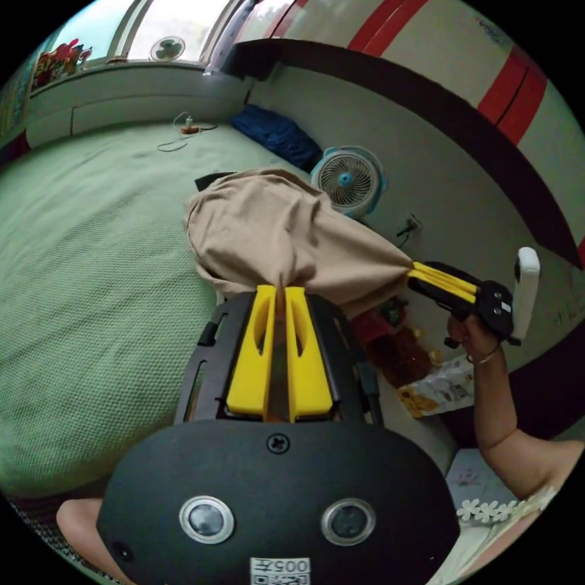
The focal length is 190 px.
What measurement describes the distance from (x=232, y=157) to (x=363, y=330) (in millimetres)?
1217

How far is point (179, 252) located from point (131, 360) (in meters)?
0.273

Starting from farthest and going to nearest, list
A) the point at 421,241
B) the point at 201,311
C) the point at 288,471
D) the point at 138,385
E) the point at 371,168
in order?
the point at 421,241 > the point at 371,168 > the point at 201,311 > the point at 138,385 > the point at 288,471

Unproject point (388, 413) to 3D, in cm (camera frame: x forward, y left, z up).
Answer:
(105.4, -65.6, -80.6)

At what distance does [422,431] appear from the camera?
106.5 centimetres

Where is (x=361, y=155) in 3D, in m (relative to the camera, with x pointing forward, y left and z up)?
(0.688, -0.304, 0.589)

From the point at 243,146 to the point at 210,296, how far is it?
1145mm

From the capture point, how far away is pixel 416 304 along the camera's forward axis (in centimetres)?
104.5

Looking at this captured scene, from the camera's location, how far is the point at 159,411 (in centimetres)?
24.5

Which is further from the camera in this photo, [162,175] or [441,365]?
[441,365]

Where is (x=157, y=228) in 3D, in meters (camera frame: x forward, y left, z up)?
(0.422, 0.356, 0.175)

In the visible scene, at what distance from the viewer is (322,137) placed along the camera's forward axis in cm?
103.5

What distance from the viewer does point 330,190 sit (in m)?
0.776

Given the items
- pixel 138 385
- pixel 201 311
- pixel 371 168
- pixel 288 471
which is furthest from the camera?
pixel 371 168

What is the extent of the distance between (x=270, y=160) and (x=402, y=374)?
5.357 ft

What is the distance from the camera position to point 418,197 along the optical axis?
829 millimetres

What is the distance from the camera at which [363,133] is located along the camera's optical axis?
847 mm

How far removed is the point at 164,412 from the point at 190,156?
1.011 m

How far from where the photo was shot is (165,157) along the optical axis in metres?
0.639

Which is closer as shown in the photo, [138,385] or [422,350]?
[138,385]

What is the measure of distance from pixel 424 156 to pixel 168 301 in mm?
1204

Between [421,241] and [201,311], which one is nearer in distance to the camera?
[201,311]

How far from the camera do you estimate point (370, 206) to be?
2.480ft
